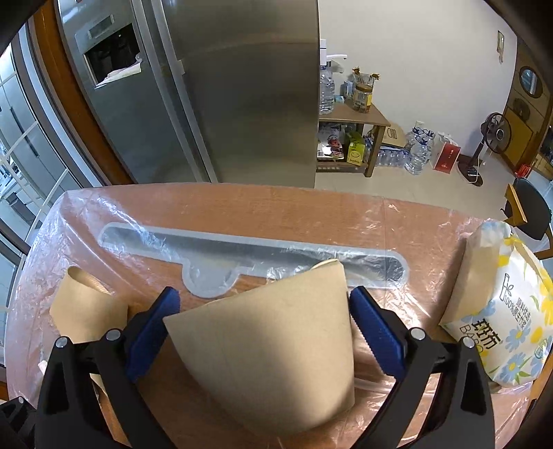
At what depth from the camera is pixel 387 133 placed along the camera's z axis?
1.253 meters

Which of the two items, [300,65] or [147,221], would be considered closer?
[147,221]

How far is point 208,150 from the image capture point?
0.778 meters

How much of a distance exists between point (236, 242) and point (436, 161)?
188.3cm

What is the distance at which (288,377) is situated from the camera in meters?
0.075

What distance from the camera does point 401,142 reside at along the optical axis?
1.236m

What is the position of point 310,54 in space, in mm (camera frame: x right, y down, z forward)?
(131, -536, 458)

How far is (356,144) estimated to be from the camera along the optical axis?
1208mm

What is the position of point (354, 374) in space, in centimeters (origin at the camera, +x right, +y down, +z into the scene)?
(5.0, 8.1, 9.4)

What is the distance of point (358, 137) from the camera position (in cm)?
124.6

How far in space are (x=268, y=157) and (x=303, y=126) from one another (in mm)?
195

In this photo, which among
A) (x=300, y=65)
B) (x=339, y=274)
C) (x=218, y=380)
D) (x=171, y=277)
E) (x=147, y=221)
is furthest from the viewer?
(x=300, y=65)

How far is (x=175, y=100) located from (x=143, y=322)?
2.391ft

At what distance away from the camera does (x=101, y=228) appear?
0.567 ft

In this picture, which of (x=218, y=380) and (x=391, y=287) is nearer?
(x=218, y=380)

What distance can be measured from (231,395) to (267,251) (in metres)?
0.093

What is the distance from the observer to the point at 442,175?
127.7cm

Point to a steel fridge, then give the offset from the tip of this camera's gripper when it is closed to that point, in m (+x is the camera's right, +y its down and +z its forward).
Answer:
(214, 86), offset (-0.168, -0.505, 0.419)
